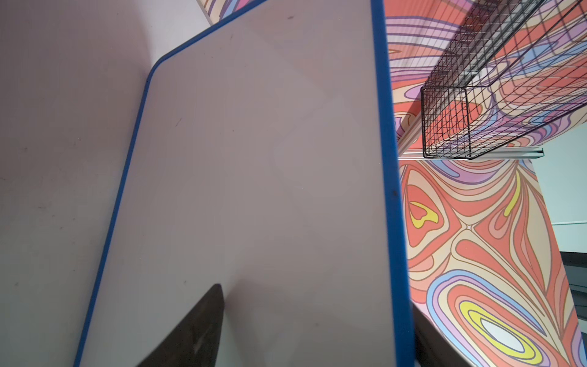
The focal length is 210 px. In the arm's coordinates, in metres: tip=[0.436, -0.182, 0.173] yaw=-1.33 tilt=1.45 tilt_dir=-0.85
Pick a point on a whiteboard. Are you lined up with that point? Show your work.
Whiteboard: at (257, 203)
Where the gripper would land, going straight down: (244, 292)
Offset right in the image ≈ 0.000 m
Offset up in the image ≈ 0.040 m
Image right, in the arm's axes = (cos(yaw), sin(yaw)) = (cos(-1.33), sin(-1.33)) = (0.238, -0.971)
Image up, in the arm's axes = (-sin(yaw), cos(yaw)) = (0.971, 0.238)
Move = offset right × image right + offset up × image up = 0.000 × (0.238, -0.971) + 0.040 × (0.971, 0.238) = (0.039, 0.010) m
Goal = tip + move = (0.436, -0.182) + (0.039, 0.010) = (0.475, -0.172) m
Length of the move = √(0.039² + 0.010²) = 0.040 m
Lined up (within 0.02 m)? 0.040 ≥ 0.02, so no
